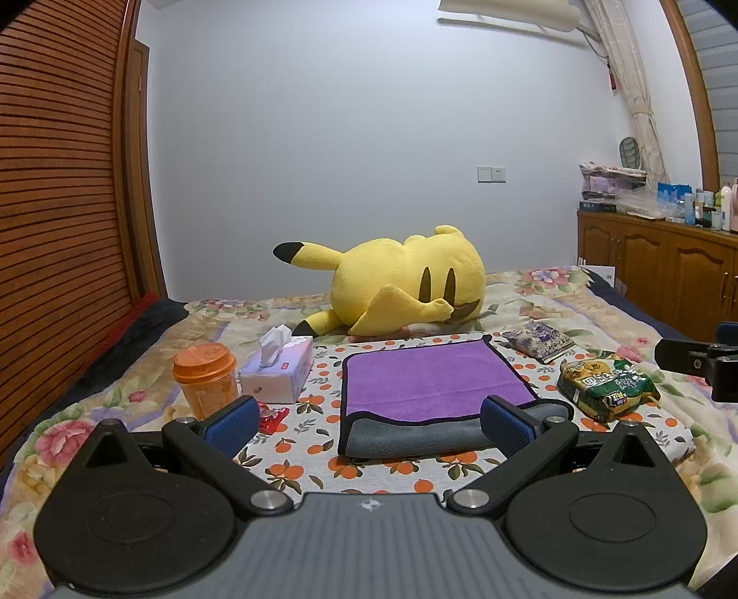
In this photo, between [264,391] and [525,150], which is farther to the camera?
[525,150]

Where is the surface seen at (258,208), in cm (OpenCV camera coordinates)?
(-63.7, -61.6, 177.3)

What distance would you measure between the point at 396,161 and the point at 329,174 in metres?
0.375

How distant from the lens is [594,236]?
1.679 meters

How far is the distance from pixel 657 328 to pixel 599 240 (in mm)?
1192

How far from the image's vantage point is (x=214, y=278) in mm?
1891

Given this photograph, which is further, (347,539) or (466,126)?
(466,126)

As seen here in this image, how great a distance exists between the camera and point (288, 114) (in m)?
1.607

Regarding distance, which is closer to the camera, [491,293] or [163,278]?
[491,293]

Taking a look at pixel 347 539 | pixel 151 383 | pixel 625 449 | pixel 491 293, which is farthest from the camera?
pixel 491 293

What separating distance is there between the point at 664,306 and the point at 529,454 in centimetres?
169.6

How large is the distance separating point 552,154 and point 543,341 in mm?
1698

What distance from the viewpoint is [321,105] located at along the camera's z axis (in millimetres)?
1600

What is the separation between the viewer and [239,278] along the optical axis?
189.7cm

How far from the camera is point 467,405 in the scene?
48.1 cm

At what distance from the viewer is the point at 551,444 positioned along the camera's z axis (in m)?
0.079

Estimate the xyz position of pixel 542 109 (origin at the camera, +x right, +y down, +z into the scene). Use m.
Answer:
(1.033, -1.275, 1.612)

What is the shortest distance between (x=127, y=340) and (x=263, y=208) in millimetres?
1253

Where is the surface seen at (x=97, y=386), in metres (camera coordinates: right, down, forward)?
(-0.563, 0.137, 0.525)

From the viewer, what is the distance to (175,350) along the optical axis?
0.720 metres

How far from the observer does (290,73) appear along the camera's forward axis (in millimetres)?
1520

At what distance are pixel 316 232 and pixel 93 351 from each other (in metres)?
1.370

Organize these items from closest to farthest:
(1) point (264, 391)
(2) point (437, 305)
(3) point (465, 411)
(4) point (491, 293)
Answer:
1. (3) point (465, 411)
2. (1) point (264, 391)
3. (2) point (437, 305)
4. (4) point (491, 293)
